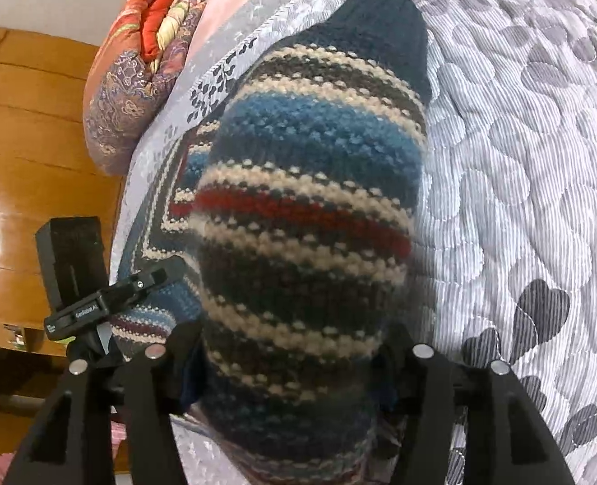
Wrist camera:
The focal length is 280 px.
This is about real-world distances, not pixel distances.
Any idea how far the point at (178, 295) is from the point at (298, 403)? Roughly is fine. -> About 133 mm
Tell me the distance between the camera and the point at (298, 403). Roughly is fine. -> About 77 mm
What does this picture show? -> A gripper is at a striped knitted garment above a bed with a grey and white patterned cover.
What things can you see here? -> Striped knitwear, a patterned bed cover, a folded colourful quilt, brown wooden furniture and a black gripper.
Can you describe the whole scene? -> A black gripper reaches in from the bottom of the view towards striped knitwear in dark blue, cream, light blue and red. Beneath it is a bed with a quilted grey and white cover that has dark leaf or petal shapes on it. A folded, patterned quilt and brown wooden furniture are at the upper left.
